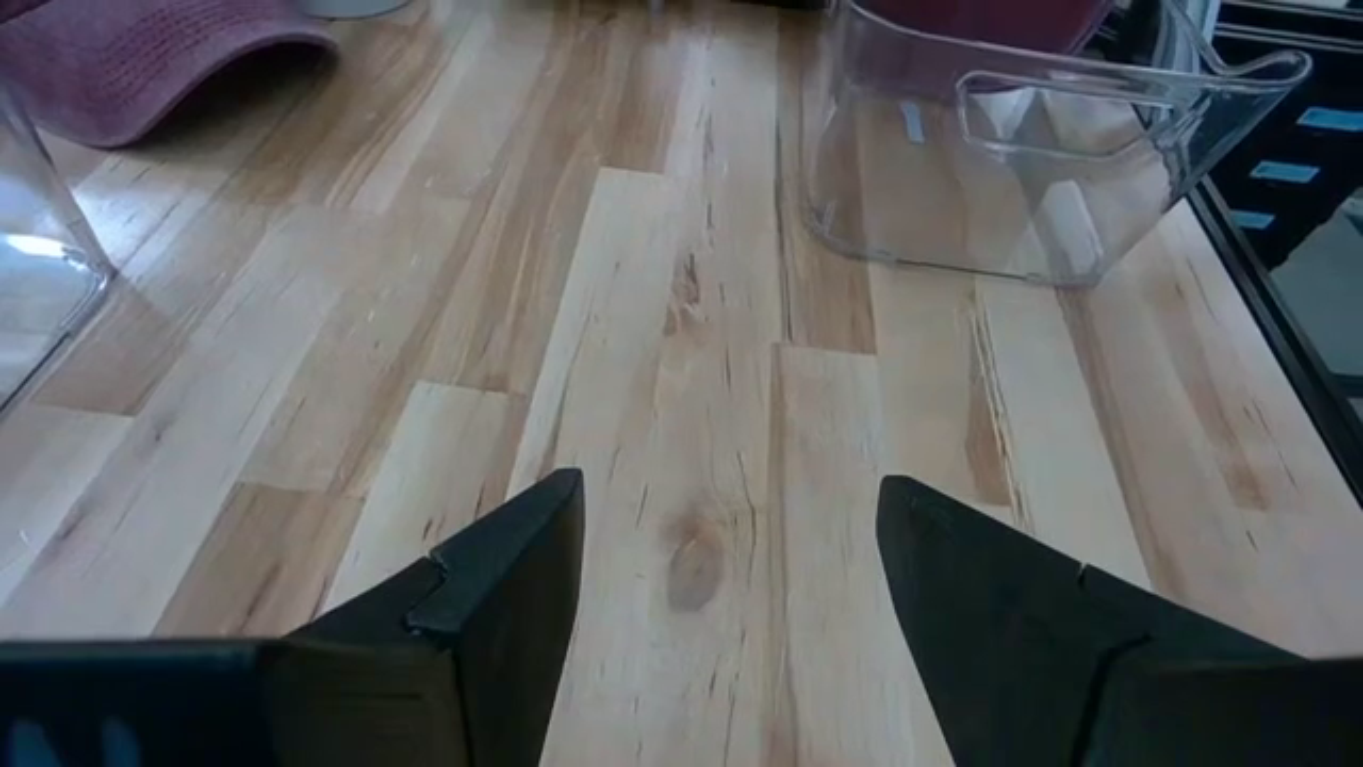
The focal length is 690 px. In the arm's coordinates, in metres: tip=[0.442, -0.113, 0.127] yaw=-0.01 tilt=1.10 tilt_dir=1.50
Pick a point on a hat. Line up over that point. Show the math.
Hat: at (107, 60)
Where the gripper would land: (677, 733)
Error right in the image ≈ -0.264 m
Error up in the image ≈ 0.251 m
Image right, in the arm's axes = (cos(yaw), sin(yaw)) = (cos(-0.01), sin(-0.01)) = (1.000, -0.010)
Image up, in the arm's axes = (-sin(yaw), cos(yaw)) = (0.010, 1.000)
Move = error right * image right + error up * image up = -0.264 * (1.000, -0.010) + 0.251 * (0.010, 1.000) = (-0.261, 0.254) m
New position = tip + move = (0.442, -0.113) + (-0.261, 0.254) = (0.181, 0.141) m
Length of the move = sqrt((-0.261)^2 + 0.254^2) = 0.364 m
Already lined up (within 0.02 m)? 0.364 >= 0.02, so no
